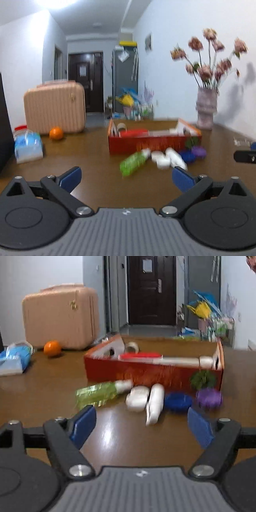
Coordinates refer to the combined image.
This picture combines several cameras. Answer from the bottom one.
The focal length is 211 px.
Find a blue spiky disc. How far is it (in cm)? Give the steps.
Position in the image: (178, 400)
Edge pixels: (164, 401), (192, 404)
Size in pixels = √((192 − 164)² + (404 − 401)²) = 28 px
Real size ≈ 5.3 cm
Distance = focal length × real size ÷ size in pixels = 211 × 5.3 ÷ 28 = 39.9 cm
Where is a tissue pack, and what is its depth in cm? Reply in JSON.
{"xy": [13, 357], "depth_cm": 55.5}
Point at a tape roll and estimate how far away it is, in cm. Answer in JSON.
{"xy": [131, 346], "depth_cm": 68.2}
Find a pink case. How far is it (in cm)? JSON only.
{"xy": [60, 315], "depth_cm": 72.9}
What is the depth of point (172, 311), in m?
4.90
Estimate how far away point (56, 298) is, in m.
0.71
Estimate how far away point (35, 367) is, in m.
0.62
